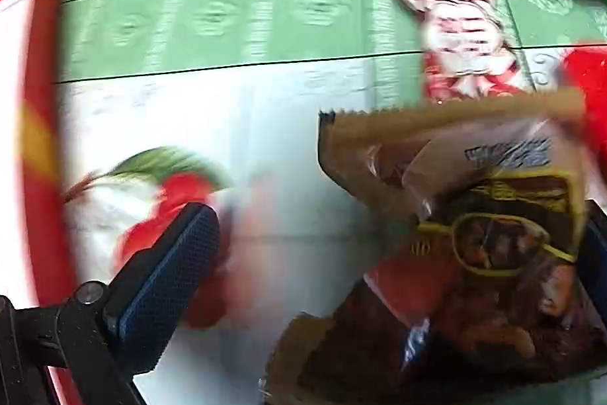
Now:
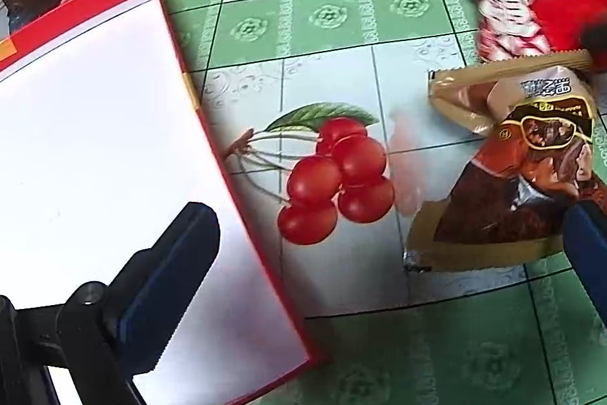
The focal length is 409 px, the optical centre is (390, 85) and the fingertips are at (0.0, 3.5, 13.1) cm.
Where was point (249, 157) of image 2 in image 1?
[83, 210]
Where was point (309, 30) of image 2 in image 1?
[186, 37]
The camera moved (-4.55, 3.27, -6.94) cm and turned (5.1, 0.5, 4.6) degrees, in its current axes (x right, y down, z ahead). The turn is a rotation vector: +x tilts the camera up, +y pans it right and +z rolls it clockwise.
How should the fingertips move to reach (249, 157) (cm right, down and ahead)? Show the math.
Same point in image 1: (83, 210)
Lens distortion: too large to triangulate
Depth by eye ≈ 18.3 cm
Right of the camera ≈ -6.6 cm
Down from the camera ≈ 3.4 cm
Offset = (right, down, depth) - fingertips = (-6.6, 3.4, 18.3) - (0.0, 3.5, 13.1) = (-6.6, -0.1, 5.2) cm
Would closing now pinch that exact spot? no
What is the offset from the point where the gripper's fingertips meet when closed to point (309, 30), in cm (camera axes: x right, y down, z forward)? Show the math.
Same point in image 1: (186, 37)
Lens distortion: too large to triangulate
Depth by eye ≈ 23.3 cm
Right of the camera = (x - centre x) × depth / focal length = (309 - 390) × 23.3 / 409 = -4.6 cm
Down from the camera = (y - centre y) × depth / focal length = (30 - 85) × 23.3 / 409 = -3.1 cm
Offset = (right, down, depth) - fingertips = (-4.6, -3.1, 23.3) - (0.0, 3.5, 13.1) = (-4.6, -6.6, 10.2) cm
Would closing now pinch that exact spot? no
